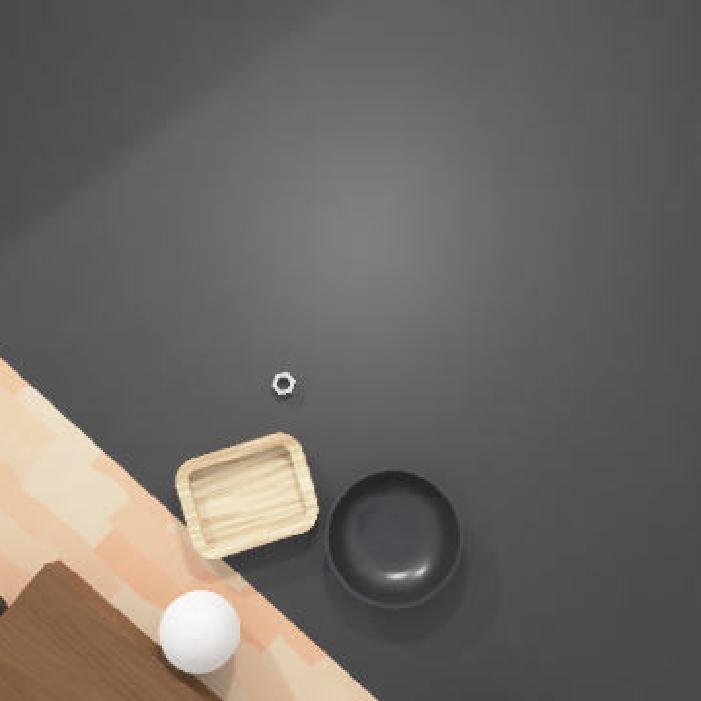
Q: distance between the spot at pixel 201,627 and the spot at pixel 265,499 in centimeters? 10.6
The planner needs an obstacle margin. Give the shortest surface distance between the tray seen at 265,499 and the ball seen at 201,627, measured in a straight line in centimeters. 2.3
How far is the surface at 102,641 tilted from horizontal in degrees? 0
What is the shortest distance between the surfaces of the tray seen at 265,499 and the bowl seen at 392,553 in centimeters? 0.9
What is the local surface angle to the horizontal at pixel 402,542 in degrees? 0
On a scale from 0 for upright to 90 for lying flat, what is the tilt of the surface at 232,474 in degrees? 89
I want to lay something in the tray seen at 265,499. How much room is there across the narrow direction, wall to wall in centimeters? 5.8
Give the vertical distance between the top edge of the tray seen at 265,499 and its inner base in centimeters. 1.2
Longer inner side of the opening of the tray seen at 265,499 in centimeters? 7.8
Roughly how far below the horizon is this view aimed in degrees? 82
